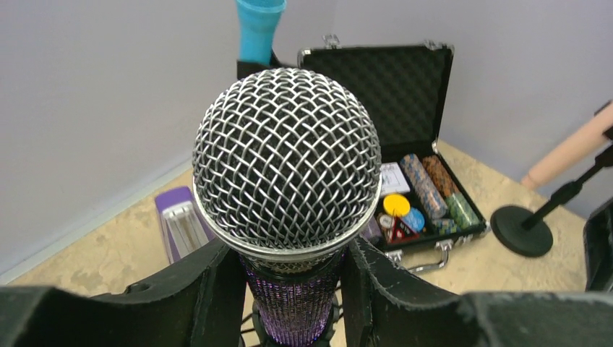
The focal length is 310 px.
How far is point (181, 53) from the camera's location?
51.8 cm

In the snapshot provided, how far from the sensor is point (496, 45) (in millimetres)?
588

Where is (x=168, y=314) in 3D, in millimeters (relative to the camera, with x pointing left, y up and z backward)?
(27, -26, -57)

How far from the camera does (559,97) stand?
1.863ft

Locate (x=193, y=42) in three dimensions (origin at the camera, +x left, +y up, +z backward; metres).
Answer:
(0.201, 0.228, -0.525)

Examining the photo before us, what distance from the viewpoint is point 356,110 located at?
0.077 metres

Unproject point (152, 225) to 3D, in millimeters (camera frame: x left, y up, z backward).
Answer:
(277, -86, -537)

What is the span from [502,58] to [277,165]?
0.683 meters

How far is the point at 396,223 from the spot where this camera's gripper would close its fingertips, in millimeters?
444

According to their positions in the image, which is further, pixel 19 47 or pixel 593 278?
pixel 19 47

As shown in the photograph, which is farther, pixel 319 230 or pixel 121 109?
pixel 121 109

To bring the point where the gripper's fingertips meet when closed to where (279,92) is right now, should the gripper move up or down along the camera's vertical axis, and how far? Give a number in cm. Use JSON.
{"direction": "up", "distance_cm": 4.4}

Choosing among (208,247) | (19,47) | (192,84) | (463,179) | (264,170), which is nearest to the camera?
(264,170)

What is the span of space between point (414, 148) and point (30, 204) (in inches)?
26.61

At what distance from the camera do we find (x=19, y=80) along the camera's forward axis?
14.60 inches

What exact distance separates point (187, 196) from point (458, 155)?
2.005 feet

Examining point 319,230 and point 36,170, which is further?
point 36,170

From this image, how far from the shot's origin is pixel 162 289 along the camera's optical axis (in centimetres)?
7.1

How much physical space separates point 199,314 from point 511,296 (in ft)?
0.217

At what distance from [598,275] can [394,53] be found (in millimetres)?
457

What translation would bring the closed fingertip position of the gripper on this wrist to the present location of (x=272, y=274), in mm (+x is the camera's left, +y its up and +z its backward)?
(4, -6, 53)

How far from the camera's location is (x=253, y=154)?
0.224 ft

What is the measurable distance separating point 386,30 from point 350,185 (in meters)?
0.748

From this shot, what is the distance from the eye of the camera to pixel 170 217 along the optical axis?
1.098ft

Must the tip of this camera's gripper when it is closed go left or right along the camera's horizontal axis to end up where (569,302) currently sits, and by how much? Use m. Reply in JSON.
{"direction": "right", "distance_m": 0.036}

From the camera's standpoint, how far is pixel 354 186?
7.4cm

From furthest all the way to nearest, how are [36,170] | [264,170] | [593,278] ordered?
1. [36,170]
2. [593,278]
3. [264,170]
